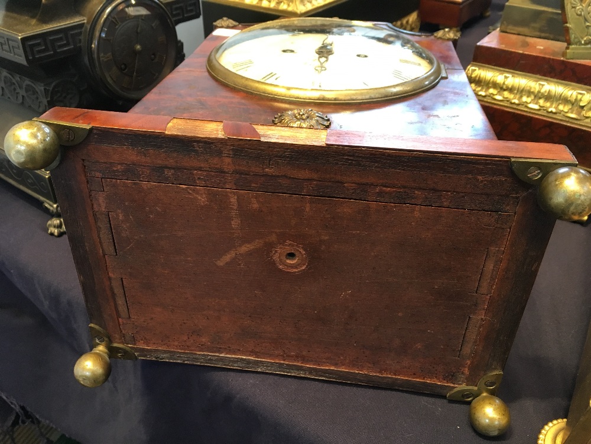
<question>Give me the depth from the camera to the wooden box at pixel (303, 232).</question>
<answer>Close to 467 mm.</answer>
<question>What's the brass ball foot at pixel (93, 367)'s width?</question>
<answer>Around 27 mm across.</answer>
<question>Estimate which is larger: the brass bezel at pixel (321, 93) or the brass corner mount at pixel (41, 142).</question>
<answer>the brass bezel</answer>
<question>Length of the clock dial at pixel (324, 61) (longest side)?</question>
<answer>190 mm end to end.</answer>
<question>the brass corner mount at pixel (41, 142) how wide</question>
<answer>About 33 mm.</answer>
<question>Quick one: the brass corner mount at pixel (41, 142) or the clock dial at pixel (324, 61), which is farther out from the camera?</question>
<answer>It's the clock dial.</answer>
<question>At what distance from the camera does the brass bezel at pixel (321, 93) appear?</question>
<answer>Close to 517 mm.</answer>
